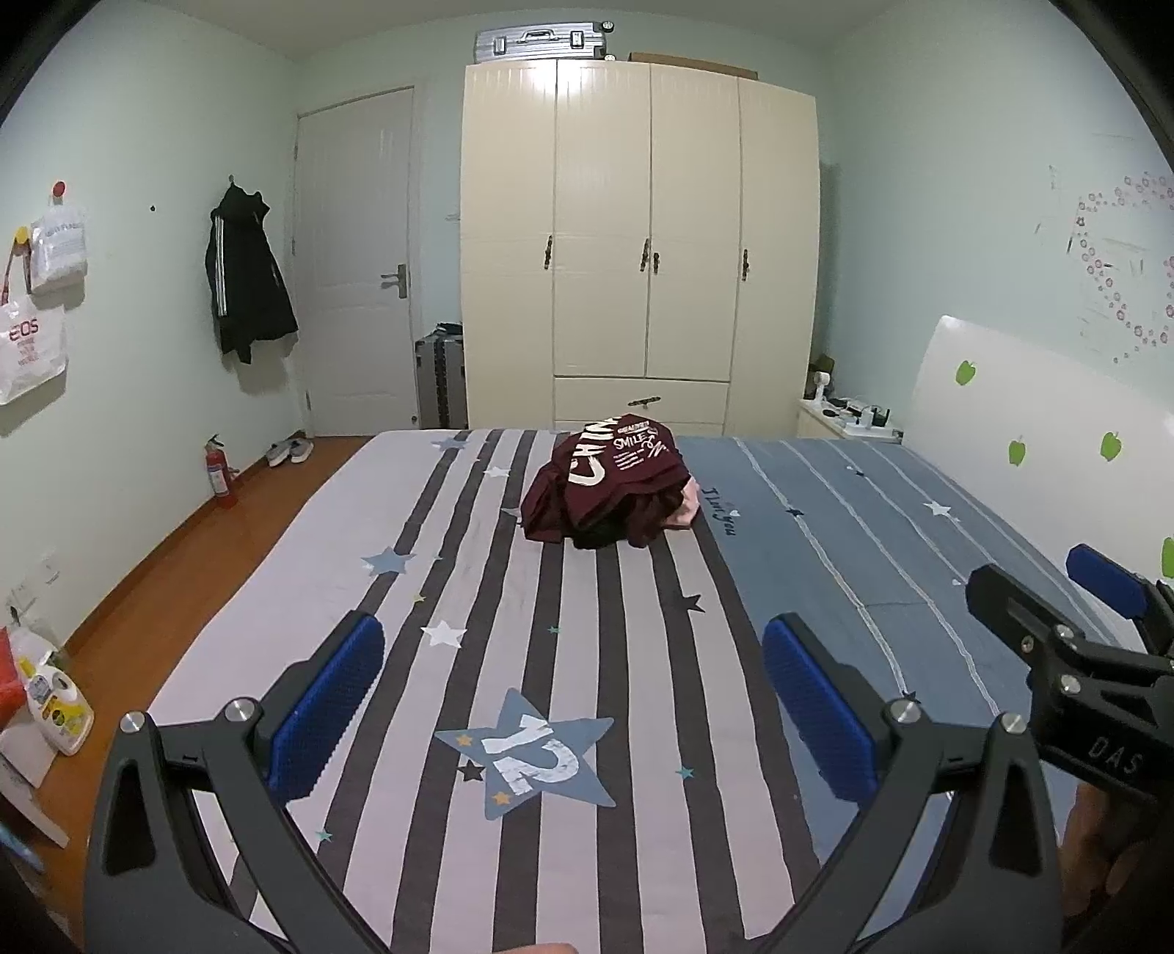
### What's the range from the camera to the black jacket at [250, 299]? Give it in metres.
Estimated at 1.729 m.

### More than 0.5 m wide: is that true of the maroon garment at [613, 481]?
No

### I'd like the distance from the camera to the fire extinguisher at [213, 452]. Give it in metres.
I'd estimate 1.678 m.

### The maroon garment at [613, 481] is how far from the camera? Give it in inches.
Maybe 33.0 in.

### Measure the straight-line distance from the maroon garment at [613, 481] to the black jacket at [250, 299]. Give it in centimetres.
~215.2 cm

